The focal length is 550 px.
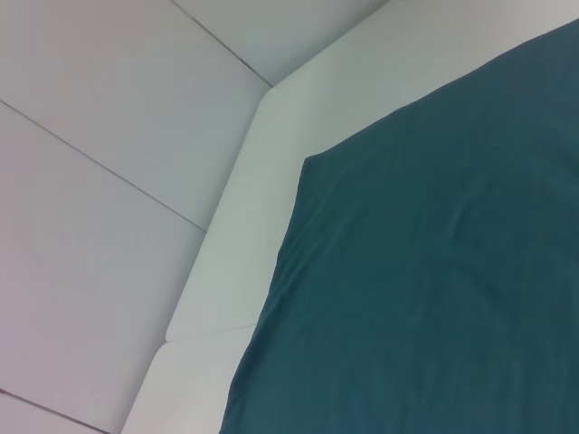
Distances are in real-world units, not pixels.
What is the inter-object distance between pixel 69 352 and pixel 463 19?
742mm

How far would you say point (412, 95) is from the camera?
715mm

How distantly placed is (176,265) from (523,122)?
652 millimetres

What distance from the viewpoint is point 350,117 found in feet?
2.68

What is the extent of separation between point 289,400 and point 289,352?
0.192 ft

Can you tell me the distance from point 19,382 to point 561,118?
774 mm

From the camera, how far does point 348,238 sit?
25.29 inches

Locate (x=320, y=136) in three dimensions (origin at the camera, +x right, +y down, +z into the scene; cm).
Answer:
(4.1, -12.9, 86.1)

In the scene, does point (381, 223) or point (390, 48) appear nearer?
point (381, 223)

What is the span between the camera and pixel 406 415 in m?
0.44

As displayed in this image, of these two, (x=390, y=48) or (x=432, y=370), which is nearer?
(x=432, y=370)

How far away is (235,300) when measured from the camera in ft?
2.56

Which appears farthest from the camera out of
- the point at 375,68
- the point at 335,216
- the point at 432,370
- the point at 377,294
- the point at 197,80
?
the point at 197,80

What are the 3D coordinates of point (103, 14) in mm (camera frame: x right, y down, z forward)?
(-339, -364, 982)

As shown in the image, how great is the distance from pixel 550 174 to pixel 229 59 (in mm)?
816

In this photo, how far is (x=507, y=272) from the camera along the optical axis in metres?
0.44

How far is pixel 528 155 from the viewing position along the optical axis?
0.50 metres

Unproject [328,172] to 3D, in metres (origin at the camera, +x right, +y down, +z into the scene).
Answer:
(0.048, -0.066, 0.768)

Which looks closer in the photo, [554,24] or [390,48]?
[554,24]

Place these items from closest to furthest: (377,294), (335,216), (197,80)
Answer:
(377,294) → (335,216) → (197,80)

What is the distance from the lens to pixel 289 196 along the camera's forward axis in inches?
32.67

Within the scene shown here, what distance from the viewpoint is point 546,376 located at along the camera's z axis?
37.1 centimetres

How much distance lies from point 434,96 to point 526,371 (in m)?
0.38
